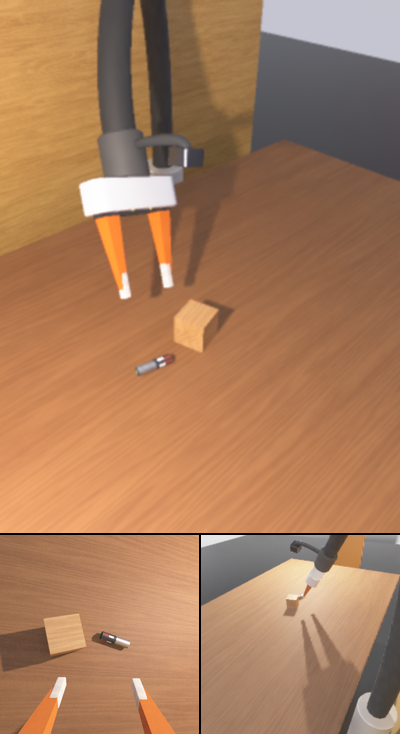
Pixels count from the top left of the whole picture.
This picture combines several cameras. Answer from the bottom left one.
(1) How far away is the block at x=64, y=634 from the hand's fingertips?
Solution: ~74 millimeters
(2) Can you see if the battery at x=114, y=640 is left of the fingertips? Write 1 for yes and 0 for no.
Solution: 0
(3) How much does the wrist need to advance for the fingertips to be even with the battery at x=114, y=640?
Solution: ~90 millimeters
